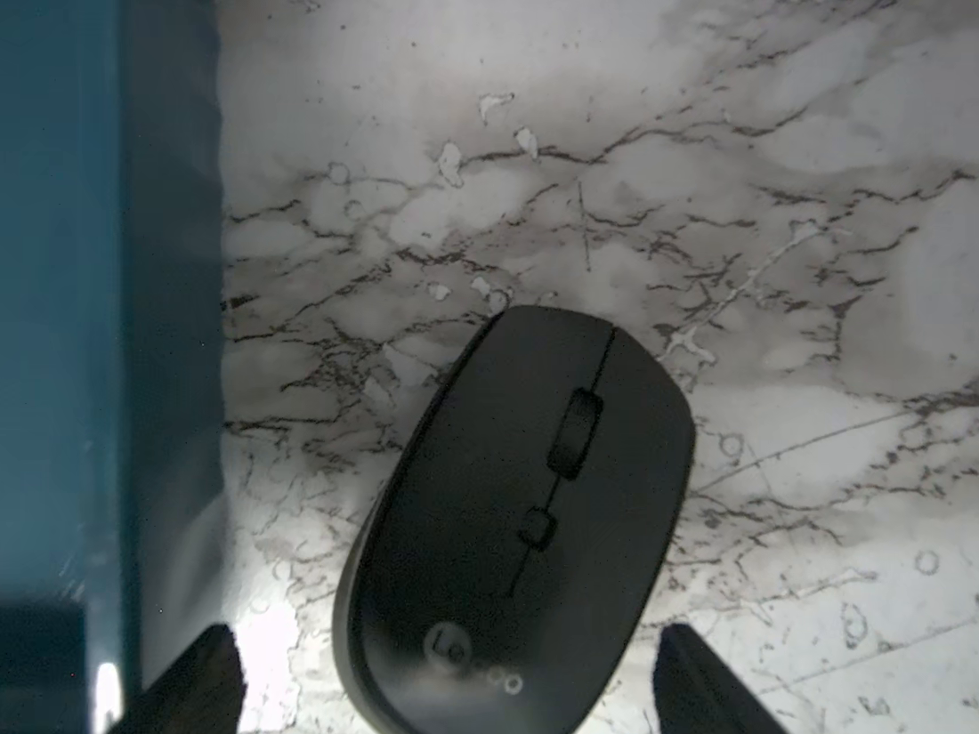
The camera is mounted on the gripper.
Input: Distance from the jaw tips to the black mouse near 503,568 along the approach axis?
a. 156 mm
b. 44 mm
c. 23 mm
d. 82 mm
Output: c
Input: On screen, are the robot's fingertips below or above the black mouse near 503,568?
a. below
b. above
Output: a
